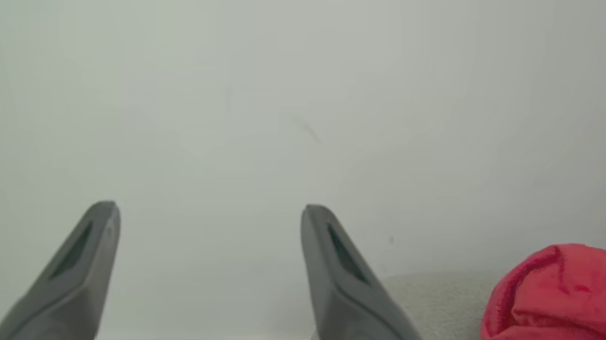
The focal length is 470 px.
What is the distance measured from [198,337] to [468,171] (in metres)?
0.497

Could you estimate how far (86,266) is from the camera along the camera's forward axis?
0.265ft

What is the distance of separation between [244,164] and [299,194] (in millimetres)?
94

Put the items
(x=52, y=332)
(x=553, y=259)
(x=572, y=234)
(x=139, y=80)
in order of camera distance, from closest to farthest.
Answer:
(x=52, y=332), (x=553, y=259), (x=139, y=80), (x=572, y=234)

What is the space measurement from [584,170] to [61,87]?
74.8cm

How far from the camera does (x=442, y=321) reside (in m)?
0.409

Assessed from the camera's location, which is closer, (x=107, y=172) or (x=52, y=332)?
(x=52, y=332)

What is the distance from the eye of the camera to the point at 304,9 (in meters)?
0.613

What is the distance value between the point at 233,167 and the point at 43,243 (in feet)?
1.080

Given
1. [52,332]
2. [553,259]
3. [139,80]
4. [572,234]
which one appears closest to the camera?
[52,332]

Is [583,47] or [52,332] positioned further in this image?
[583,47]

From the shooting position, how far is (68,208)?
65.8 cm

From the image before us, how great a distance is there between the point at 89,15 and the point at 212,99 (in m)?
0.196

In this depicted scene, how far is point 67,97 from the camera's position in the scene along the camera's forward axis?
1.989ft

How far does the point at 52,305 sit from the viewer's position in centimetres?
7.2

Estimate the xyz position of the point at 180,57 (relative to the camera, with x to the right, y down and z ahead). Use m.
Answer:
(-0.164, -0.154, 0.611)

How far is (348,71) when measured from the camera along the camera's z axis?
2.121 ft

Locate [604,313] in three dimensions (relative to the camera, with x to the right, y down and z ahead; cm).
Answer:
(16.8, 8.1, 29.0)

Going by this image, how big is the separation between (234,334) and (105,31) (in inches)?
20.38

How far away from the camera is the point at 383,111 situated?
671 millimetres

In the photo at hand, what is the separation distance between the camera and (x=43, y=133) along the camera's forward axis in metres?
0.617

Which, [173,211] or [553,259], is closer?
[553,259]

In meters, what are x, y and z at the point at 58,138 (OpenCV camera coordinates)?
(-0.351, -0.048, 0.623)
